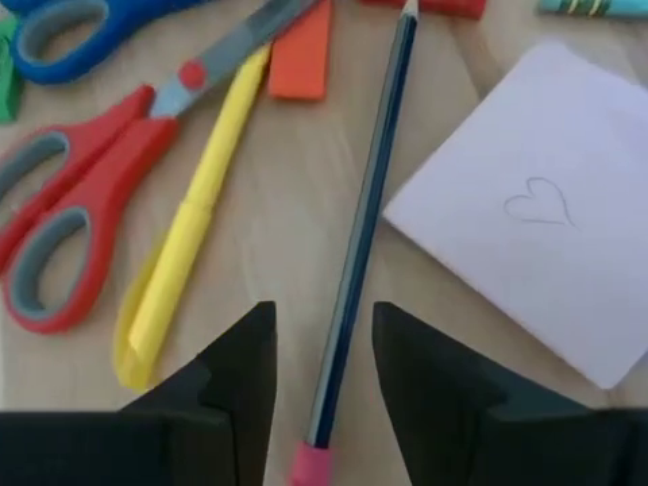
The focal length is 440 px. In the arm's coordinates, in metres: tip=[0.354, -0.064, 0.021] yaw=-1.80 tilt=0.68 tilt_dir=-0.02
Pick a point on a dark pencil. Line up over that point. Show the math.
Dark pencil: at (365, 243)
Going straight down, the gripper lands at: (334, 335)
Error right in the image ≈ 0.011 m
Error up in the image ≈ 0.028 m
Image right, in the arm's axes = (cos(yaw), sin(yaw)) = (cos(-1.80), sin(-1.80)) = (-0.227, -0.974)
Image up, in the arm's axes = (-sin(yaw), cos(yaw)) = (0.974, -0.227)
Move = error right * image right + error up * image up = 0.011 * (-0.227, -0.974) + 0.028 * (0.974, -0.227) = (0.025, -0.017) m
Goal = tip + move = (0.354, -0.064) + (0.025, -0.017) = (0.379, -0.081) m
Distance to move = sqrt(0.025^2 + (-0.017)^2) = 0.030 m
Lined up already (within 0.02 m)? 0.030 >= 0.02, so no
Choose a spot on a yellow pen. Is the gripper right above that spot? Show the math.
Yellow pen: at (182, 243)
Going straight down, the gripper lands at: (334, 335)
Error right in the image ≈ -0.049 m
Error up in the image ≈ 0.031 m
Image right, in the arm's axes = (cos(yaw), sin(yaw)) = (cos(-1.80), sin(-1.80)) = (-0.227, -0.974)
Image up, in the arm's axes = (-sin(yaw), cos(yaw)) = (0.974, -0.227)
Move = error right * image right + error up * image up = -0.049 * (-0.227, -0.974) + 0.031 * (0.974, -0.227) = (0.041, 0.041) m
Goal = tip + move = (0.354, -0.064) + (0.041, 0.041) = (0.395, -0.023) m
Distance to move = sqrt(0.041^2 + 0.041^2) = 0.058 m
Lined up (within 0.02 m)? 0.058 >= 0.02, so no
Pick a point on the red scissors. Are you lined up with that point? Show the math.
Red scissors: at (56, 223)
Going straight down, the gripper lands at: (334, 335)
Error right in the image ≈ -0.099 m
Error up in the image ≈ 0.041 m
Image right, in the arm's axes = (cos(yaw), sin(yaw)) = (cos(-1.80), sin(-1.80)) = (-0.227, -0.974)
Image up, in the arm's axes = (-sin(yaw), cos(yaw)) = (0.974, -0.227)
Move = error right * image right + error up * image up = -0.099 * (-0.227, -0.974) + 0.041 * (0.974, -0.227) = (0.062, 0.087) m
Goal = tip + move = (0.354, -0.064) + (0.062, 0.087) = (0.416, 0.023) m
Distance to move = sqrt(0.062^2 + 0.087^2) = 0.107 m
Lined up (within 0.02 m)? 0.107 >= 0.02, so no
